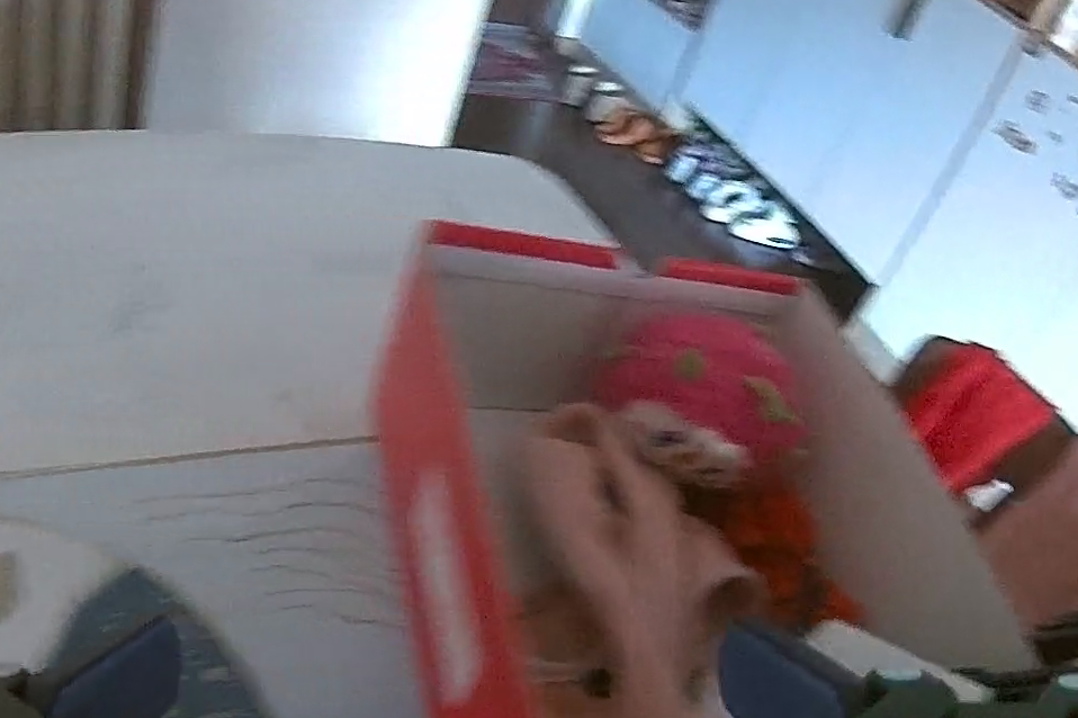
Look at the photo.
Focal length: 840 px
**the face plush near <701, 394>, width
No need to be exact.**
~0.07 metres

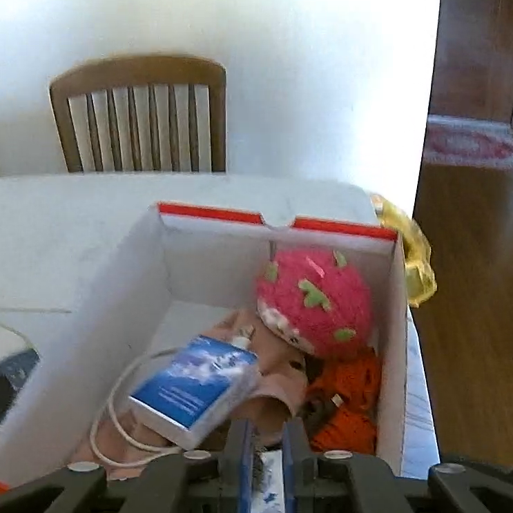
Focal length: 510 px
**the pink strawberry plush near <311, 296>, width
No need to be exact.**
~0.08 metres

